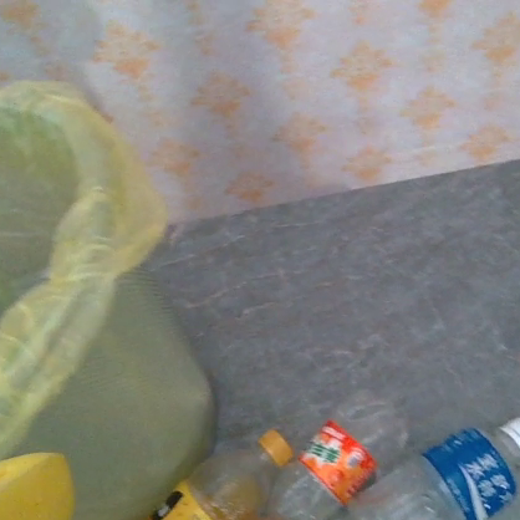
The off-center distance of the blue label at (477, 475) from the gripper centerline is 12.0 cm to the right.
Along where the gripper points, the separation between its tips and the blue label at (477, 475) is 19.1 cm.
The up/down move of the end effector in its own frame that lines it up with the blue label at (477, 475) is 20.1 cm down.
